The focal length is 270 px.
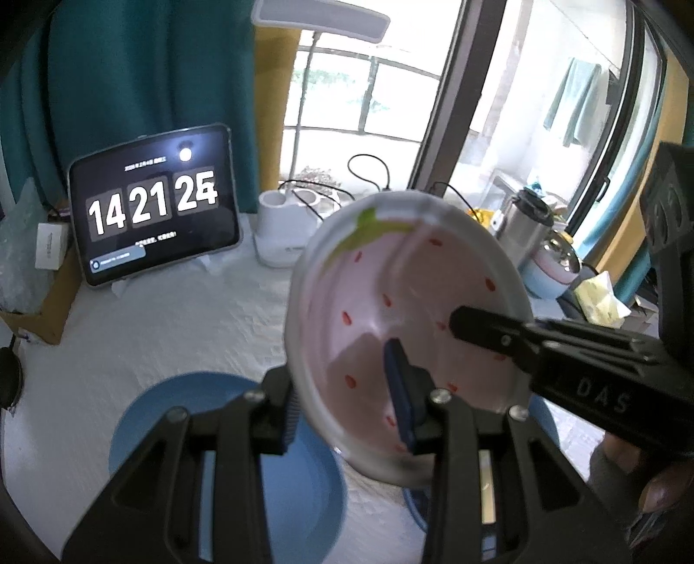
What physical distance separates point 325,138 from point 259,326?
1.765m

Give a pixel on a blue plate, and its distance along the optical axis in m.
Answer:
(307, 492), 0.165 m

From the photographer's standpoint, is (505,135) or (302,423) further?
(505,135)

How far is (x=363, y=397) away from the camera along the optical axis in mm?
125

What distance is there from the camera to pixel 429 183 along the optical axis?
555mm

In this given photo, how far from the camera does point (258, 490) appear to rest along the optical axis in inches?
1.85

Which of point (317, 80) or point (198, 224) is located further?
point (317, 80)

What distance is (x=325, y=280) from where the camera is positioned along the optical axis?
0.117 m

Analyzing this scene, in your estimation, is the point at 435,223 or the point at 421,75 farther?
the point at 421,75

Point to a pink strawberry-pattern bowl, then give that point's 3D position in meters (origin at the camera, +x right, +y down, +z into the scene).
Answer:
(407, 299), at (0.036, 0.013, 0.150)

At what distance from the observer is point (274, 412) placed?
0.240 ft

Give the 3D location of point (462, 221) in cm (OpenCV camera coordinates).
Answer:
(6.1, -2.9, 12.6)

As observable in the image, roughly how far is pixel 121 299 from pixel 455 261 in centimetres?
37.7

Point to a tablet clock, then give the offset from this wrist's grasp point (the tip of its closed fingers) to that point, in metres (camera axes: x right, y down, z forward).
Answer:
[152,208], offset (-0.253, -0.124, 0.141)

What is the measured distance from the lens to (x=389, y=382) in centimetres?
10.3

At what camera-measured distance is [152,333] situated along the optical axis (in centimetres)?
24.2

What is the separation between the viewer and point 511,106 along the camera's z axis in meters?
1.578

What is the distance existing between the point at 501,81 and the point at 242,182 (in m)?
2.246

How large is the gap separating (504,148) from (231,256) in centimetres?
250.0

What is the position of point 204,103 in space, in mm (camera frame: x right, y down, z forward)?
(-187, -230, 259)
